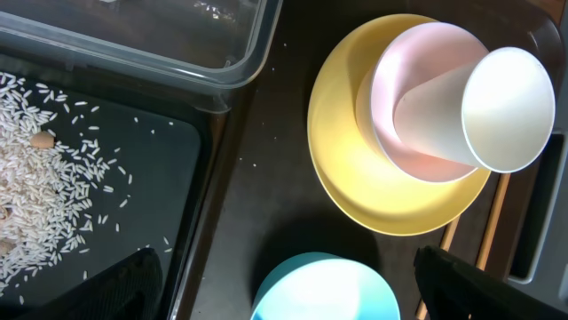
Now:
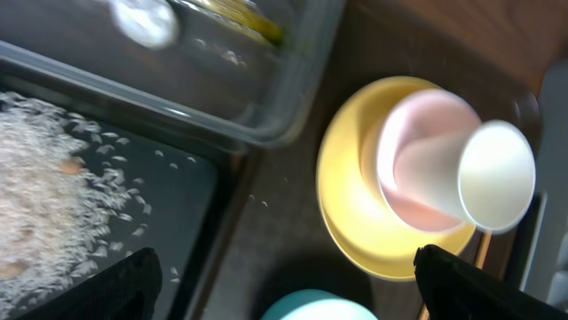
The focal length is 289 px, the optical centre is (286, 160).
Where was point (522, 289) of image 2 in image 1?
[541, 238]
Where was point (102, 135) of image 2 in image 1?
[73, 105]
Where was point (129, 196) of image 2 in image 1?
[107, 167]
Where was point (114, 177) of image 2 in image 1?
[90, 148]
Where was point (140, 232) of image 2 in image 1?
[124, 203]
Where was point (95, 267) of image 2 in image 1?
[82, 241]
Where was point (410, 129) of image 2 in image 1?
[409, 73]
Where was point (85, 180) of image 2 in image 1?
[60, 154]
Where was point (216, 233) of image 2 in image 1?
[205, 199]
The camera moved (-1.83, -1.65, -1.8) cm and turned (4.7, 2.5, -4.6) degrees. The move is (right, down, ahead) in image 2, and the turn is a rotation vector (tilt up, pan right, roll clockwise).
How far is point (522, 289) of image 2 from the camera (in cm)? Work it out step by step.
Match in image 1: (541, 238)
Lens distortion: small
Without the rotation = (541, 238) rotated by (-4.7, -2.5, 4.6) degrees = (518, 280)
Parallax in y = 280 - 289 = -9 px, too small to triangulate
Estimated depth ~ 29.2 cm
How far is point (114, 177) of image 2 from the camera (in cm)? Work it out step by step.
Match in image 1: (90, 148)
Lens distortion: small
Without the rotation = (90, 148) rotated by (-4.7, -2.5, 4.6) degrees = (72, 155)
Parallax in x = 72 - 114 = -42 px
Pixels from centre = 72 - 286 = -214 px
Depth = (focal length * move right - pixels from centre * move ahead) / parallax = (289 * (-1.83) - (-214) * (-1.8)) / (-42) = (-528.87 - 385.2) / (-42) = -914.07 / (-42) = 21.8 cm
